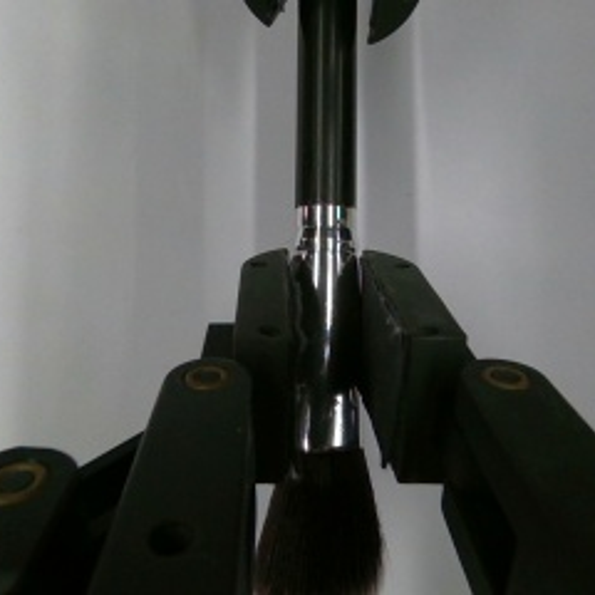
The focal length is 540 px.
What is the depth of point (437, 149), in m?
0.14
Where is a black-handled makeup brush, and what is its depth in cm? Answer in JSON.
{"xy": [321, 549], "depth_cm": 8.5}
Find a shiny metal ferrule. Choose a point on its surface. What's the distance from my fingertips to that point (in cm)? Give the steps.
Where the fingertips would meet: at (338, 307), depth ≈ 11.2 cm
Shiny metal ferrule: at (323, 268), depth ≈ 9.1 cm
Ahead = object depth - fingertip depth = 9.1 - 11.2 = -2.1 cm
Right of the fingertips ≈ -0.4 cm
Down from the fingertips ≈ -0.7 cm
Distance = √(ahead² + right² + down²) = √((-2.1)² + (-0.4)² + (-0.7)²) = 2.2 cm
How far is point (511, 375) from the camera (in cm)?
7.1
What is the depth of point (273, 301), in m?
0.08
